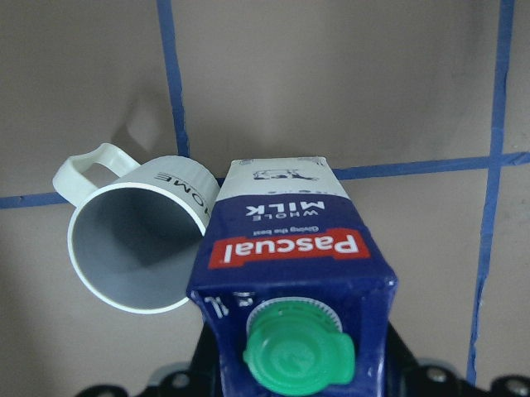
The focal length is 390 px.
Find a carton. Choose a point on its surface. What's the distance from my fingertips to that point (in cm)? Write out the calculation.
Where the fingertips would meet: pixel (295, 337), depth ~ 16.0 cm
Carton: pixel (293, 284), depth ~ 11.5 cm
Ahead = object depth - fingertip depth = 11.5 - 16.0 = -4.5 cm
Right of the fingertips ~ -0.4 cm
Down from the fingertips ~ -3.2 cm
Straight-line distance = sqrt(ahead**2 + right**2 + down**2) = sqrt((-4.5)**2 + (-0.4)**2 + (-3.2)**2) = 5.5 cm
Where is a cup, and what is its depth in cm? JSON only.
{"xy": [137, 229], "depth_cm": 30.2}
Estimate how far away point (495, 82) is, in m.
0.284
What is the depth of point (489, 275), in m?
0.332
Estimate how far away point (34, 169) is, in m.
0.304
